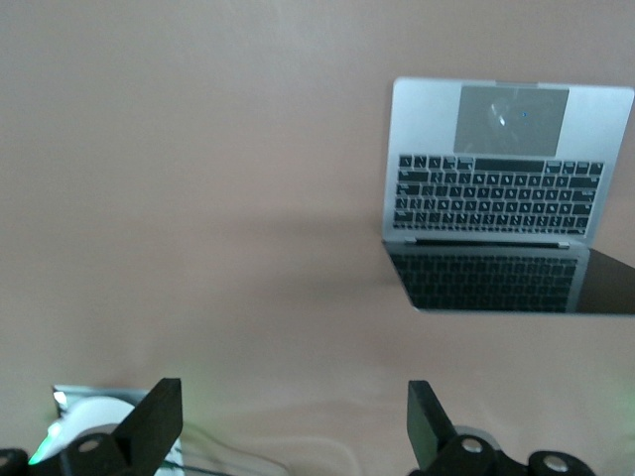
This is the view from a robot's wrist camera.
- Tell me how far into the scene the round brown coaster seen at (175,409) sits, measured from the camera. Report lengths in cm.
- not in frame
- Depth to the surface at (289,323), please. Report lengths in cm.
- 58.0 cm
